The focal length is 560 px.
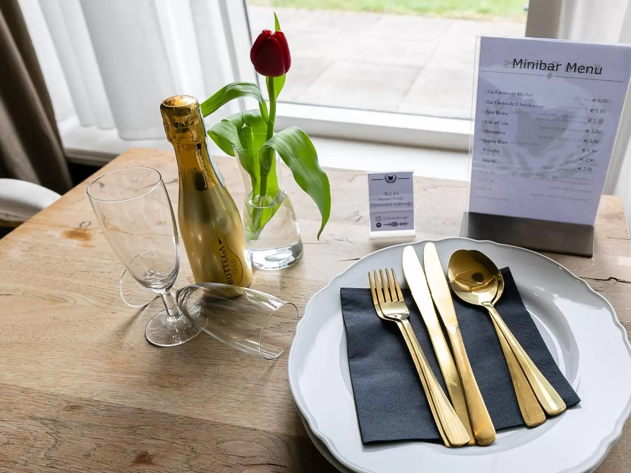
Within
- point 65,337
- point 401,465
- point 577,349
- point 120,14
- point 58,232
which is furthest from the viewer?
point 120,14

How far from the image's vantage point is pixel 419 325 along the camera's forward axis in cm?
63

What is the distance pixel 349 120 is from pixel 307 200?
0.60 metres

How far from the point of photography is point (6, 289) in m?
0.79

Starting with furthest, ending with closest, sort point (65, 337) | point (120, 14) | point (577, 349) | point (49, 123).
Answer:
point (49, 123) → point (120, 14) → point (65, 337) → point (577, 349)

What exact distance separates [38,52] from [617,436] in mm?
1509

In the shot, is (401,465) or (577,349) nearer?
(401,465)

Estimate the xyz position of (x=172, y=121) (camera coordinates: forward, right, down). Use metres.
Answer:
(0.59, -0.15, -0.12)

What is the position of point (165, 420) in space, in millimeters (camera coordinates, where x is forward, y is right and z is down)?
(591, -158, 194)

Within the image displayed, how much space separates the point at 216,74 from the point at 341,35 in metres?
0.57

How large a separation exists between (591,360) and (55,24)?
4.48ft

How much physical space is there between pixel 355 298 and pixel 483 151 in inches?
10.8

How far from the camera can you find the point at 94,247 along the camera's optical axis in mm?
864

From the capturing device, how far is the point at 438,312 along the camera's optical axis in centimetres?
64

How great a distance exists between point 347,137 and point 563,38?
60cm

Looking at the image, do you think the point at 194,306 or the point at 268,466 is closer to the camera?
the point at 268,466

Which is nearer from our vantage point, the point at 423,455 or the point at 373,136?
the point at 423,455

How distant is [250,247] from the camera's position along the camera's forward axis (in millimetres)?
764

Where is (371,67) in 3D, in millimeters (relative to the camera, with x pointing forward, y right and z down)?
(1662, 167, -499)

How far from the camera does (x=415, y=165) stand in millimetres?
1320

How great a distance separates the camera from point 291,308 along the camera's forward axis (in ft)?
2.30

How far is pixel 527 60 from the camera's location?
0.67 m

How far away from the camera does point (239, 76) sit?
1.34 m
